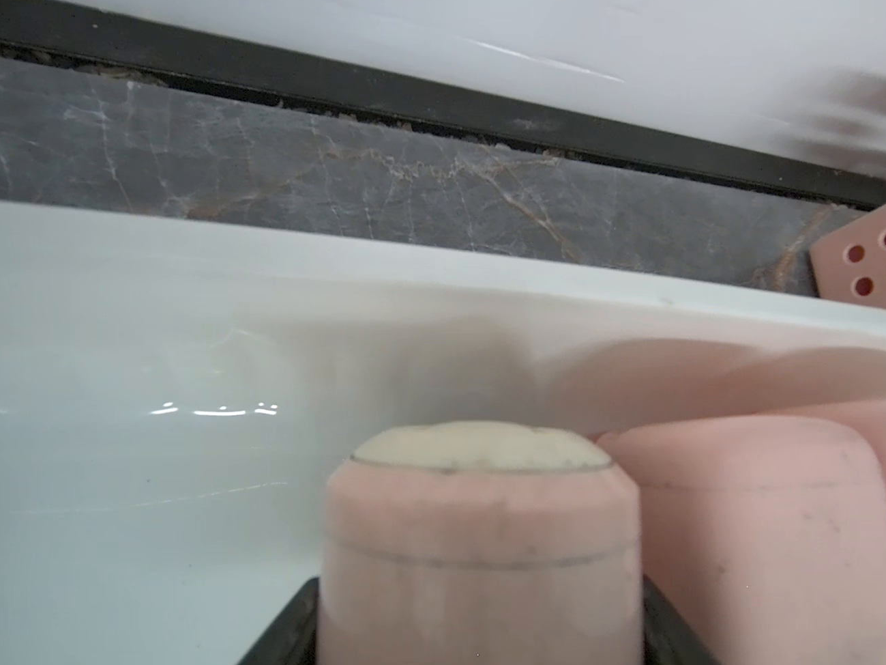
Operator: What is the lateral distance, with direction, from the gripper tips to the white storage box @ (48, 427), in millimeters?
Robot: 113 mm to the left
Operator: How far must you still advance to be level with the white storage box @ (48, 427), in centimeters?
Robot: Approx. 3.4 cm
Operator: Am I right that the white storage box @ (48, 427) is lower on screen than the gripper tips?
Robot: No
